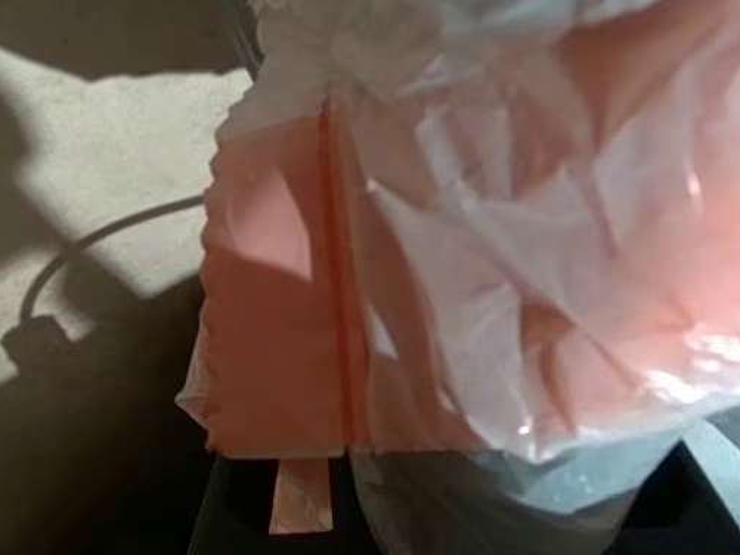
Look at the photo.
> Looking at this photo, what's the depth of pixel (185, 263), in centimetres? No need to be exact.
46 centimetres
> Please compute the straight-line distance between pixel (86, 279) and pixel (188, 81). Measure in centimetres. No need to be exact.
11 centimetres
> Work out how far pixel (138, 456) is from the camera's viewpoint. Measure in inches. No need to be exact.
21 inches
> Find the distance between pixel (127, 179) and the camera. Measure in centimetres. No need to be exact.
41 centimetres
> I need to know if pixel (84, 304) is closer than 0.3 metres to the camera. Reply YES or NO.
NO
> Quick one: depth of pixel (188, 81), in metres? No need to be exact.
0.39 metres
